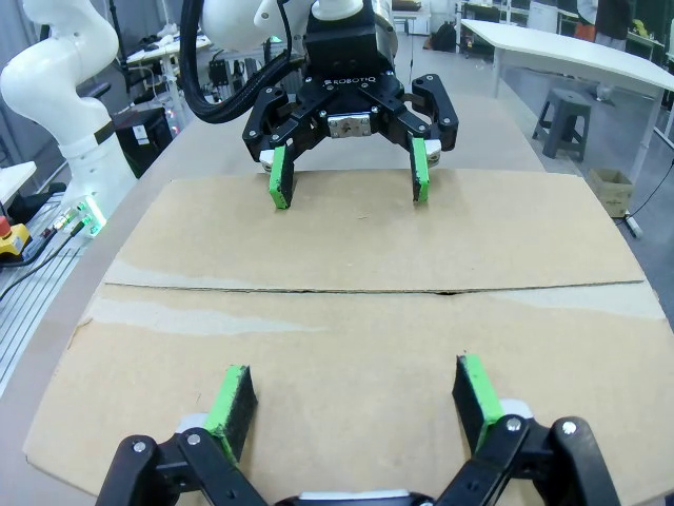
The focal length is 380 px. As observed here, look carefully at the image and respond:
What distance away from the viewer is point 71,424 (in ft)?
0.44

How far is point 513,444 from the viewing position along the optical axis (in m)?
0.08

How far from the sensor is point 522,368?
0.471 feet

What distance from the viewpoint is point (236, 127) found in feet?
2.03

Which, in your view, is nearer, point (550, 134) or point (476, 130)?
point (476, 130)

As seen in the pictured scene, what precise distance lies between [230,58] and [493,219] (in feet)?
6.03

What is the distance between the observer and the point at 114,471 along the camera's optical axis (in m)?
0.08

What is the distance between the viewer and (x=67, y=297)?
350mm

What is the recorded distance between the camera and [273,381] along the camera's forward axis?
0.15 meters

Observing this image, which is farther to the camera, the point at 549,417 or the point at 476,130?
the point at 476,130

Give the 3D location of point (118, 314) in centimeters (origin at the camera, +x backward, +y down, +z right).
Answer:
(-19.2, 2.9, -12.7)

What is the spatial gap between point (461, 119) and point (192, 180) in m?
0.47

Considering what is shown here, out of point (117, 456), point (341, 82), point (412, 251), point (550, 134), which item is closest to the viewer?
point (117, 456)

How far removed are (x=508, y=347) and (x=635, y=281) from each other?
0.11 meters

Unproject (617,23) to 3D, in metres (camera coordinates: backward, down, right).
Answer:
(-2.605, -2.508, 2.916)

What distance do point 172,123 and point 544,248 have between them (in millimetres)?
2294

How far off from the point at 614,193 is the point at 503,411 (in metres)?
2.06

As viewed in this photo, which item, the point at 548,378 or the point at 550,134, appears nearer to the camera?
the point at 548,378

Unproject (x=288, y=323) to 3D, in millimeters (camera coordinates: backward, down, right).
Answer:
(-184, 29, -25)

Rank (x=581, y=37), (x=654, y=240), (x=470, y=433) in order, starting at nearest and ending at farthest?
(x=470, y=433)
(x=654, y=240)
(x=581, y=37)

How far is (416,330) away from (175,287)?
0.446 feet

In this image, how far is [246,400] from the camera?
128 millimetres

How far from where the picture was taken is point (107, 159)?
1.911 ft
